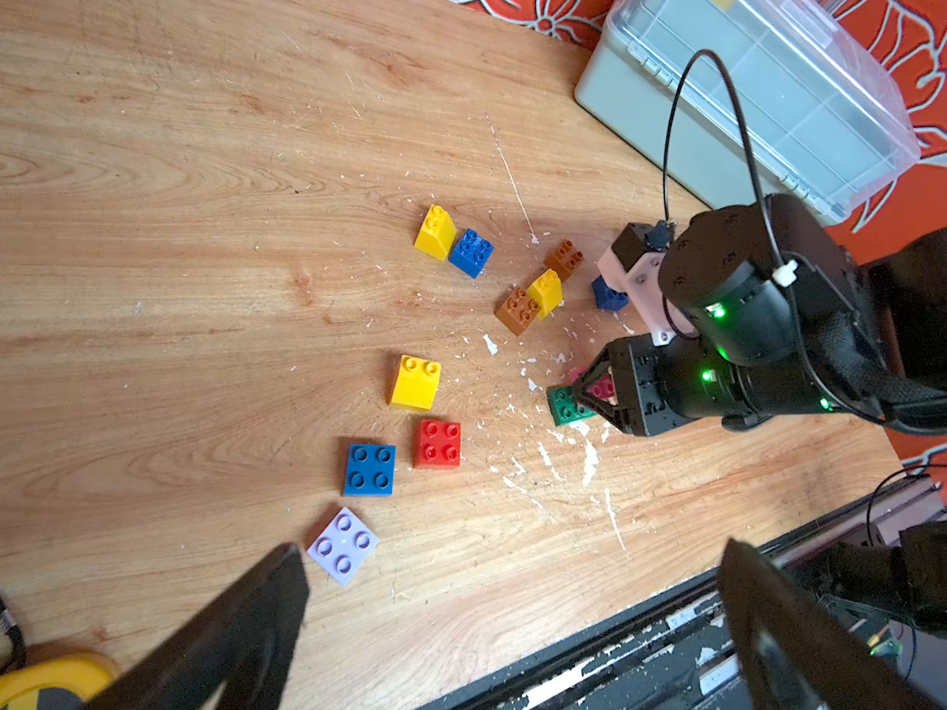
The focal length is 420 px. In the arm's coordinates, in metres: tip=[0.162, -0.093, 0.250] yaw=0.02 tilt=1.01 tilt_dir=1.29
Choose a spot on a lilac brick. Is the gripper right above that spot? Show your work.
Lilac brick: pixel (343, 546)
Where the gripper would land: (364, 558)
Error right in the picture ≈ -0.014 m
Error up in the picture ≈ 0.006 m
Picture right, in the arm's axes = (cos(yaw), sin(yaw)) = (cos(0.02), sin(0.02)) = (1.000, 0.020)
Picture up, in the arm's axes = (-sin(yaw), cos(yaw)) = (-0.020, 1.000)
Move = error right × picture right + error up × picture up = -0.014 × (1.000, 0.020) + 0.006 × (-0.020, 1.000) = (-0.014, 0.006) m
Goal = tip + move = (0.162, -0.093) + (-0.014, 0.006) = (0.148, -0.087) m
Length of the move = √((-0.014)² + 0.006²) = 0.015 m
Lined up (within 0.02 m)? 0.015 < 0.02, so yes
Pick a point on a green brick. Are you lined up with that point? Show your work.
Green brick: pixel (562, 408)
Where the gripper would land: (364, 558)
Error right in the picture ≈ 0.162 m
Error up in the picture ≈ 0.116 m
Picture right, in the arm's axes = (cos(yaw), sin(yaw)) = (cos(0.02), sin(0.02)) = (1.000, 0.020)
Picture up, in the arm's axes = (-sin(yaw), cos(yaw)) = (-0.020, 1.000)
Move = error right × picture right + error up × picture up = 0.162 × (1.000, 0.020) + 0.116 × (-0.020, 1.000) = (0.160, 0.119) m
Goal = tip + move = (0.162, -0.093) + (0.160, 0.119) = (0.322, 0.026) m
Length of the move = √(0.160² + 0.119²) = 0.199 m
Lined up (within 0.02 m)? 0.199 ≥ 0.02, so no
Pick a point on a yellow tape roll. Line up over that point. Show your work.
Yellow tape roll: pixel (31, 681)
Where the gripper would land: (364, 558)
Error right in the picture ≈ -0.143 m
Error up in the picture ≈ -0.047 m
Picture right, in the arm's axes = (cos(yaw), sin(yaw)) = (cos(0.02), sin(0.02)) = (1.000, 0.020)
Picture up, in the arm's axes = (-sin(yaw), cos(yaw)) = (-0.020, 1.000)
Move = error right × picture right + error up × picture up = -0.143 × (1.000, 0.020) + (-0.047) × (-0.020, 1.000) = (-0.142, -0.050) m
Goal = tip + move = (0.162, -0.093) + (-0.142, -0.050) = (0.020, -0.143) m
Length of the move = √((-0.142)² + (-0.050)²) = 0.151 m
Lined up to begin with (within 0.02 m)? 0.151 ≥ 0.02, so no
